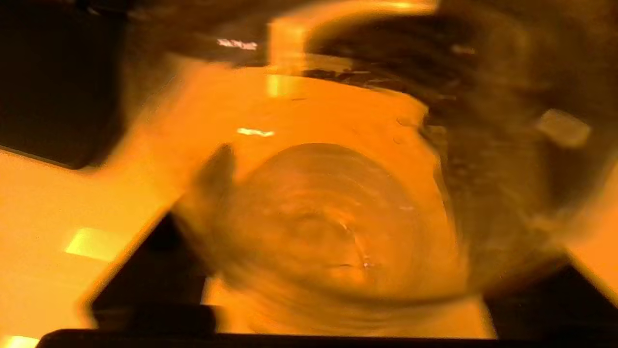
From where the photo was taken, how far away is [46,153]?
17.2cm

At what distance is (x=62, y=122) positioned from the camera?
0.180 meters

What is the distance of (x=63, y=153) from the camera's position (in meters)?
0.173

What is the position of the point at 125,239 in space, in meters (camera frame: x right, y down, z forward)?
(-0.102, 0.034, 0.168)

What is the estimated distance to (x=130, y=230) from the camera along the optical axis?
0.558 ft

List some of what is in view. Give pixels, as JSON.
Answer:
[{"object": "round clear vessel", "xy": [328, 227]}]

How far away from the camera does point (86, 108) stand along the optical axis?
0.185 meters

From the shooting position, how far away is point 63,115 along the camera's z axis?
0.181 metres

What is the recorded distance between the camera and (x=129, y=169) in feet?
0.611

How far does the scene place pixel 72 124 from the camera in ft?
0.590
